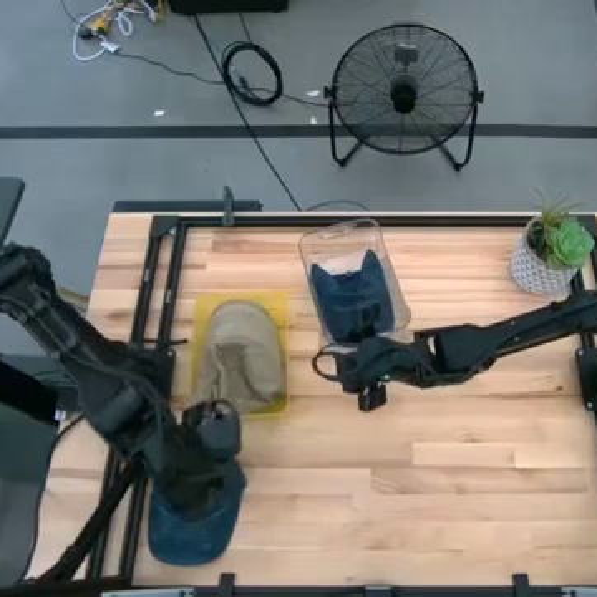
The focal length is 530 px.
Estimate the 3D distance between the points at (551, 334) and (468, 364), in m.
0.12
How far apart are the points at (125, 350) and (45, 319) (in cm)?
24.9
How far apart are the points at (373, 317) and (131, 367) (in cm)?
42.5
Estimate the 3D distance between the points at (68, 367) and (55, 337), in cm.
4.1
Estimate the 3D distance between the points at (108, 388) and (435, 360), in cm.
44.1
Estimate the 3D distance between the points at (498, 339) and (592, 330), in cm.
12.0
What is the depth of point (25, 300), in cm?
65.5
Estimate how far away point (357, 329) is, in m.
0.85
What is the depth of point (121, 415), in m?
0.65
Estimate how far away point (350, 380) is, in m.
0.80
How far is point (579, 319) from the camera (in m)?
0.67
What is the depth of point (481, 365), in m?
0.74
